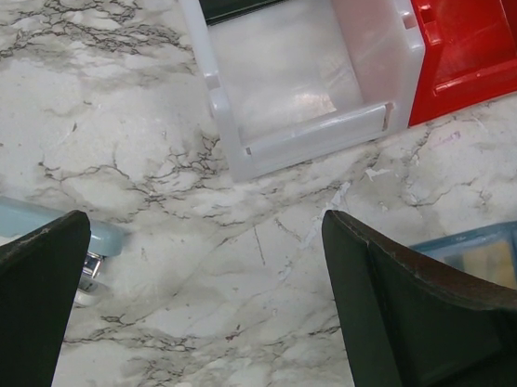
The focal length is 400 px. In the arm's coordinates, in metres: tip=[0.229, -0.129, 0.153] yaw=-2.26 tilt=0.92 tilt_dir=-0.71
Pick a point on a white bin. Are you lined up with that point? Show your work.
White bin: at (311, 62)
Where the gripper would land, going straight down: (210, 204)
Error right in the picture ≈ 0.074 m
Error up in the picture ≈ 0.102 m
Picture right, in the arm's axes = (cos(yaw), sin(yaw)) = (cos(-2.26), sin(-2.26)) = (-0.636, -0.772)
Picture up, in the arm's axes = (-sin(yaw), cos(yaw)) = (0.772, -0.636)
Move = error right × picture right + error up × picture up = 0.074 × (-0.636, -0.772) + 0.102 × (0.772, -0.636) = (0.032, -0.122) m
Target = tip + move = (0.229, -0.129) + (0.032, -0.122) = (0.261, -0.251) m
Length of the move = √(0.032² + (-0.122)²) = 0.126 m
Lined up (within 0.02 m)? 0.126 ≥ 0.02, so no
